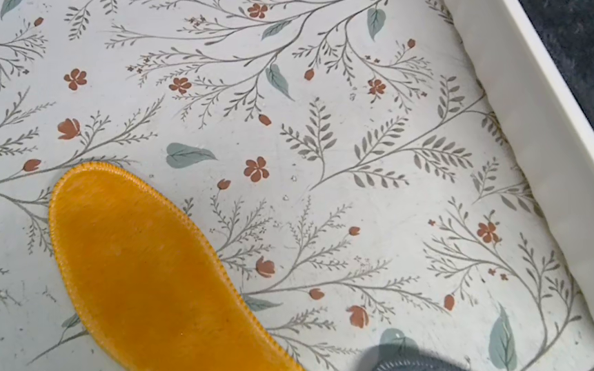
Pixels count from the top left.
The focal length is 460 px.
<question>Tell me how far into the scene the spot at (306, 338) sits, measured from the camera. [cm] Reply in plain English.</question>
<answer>Measured from the camera, the spot at (306, 338) is 26.1 cm away.</answer>
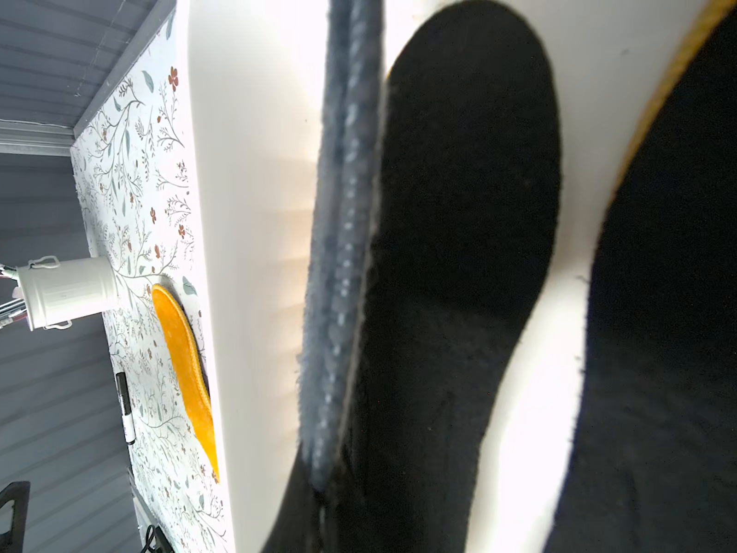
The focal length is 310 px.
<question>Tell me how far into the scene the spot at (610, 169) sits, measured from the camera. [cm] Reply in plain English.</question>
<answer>Measured from the camera, the spot at (610, 169) is 9.6 cm away.</answer>
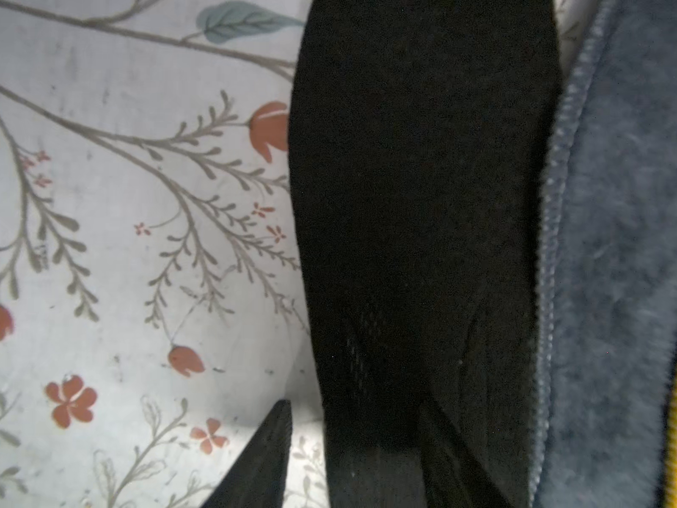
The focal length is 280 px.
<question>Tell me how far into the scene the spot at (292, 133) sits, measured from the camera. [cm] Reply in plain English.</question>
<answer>Measured from the camera, the spot at (292, 133) is 8.7 cm away.</answer>
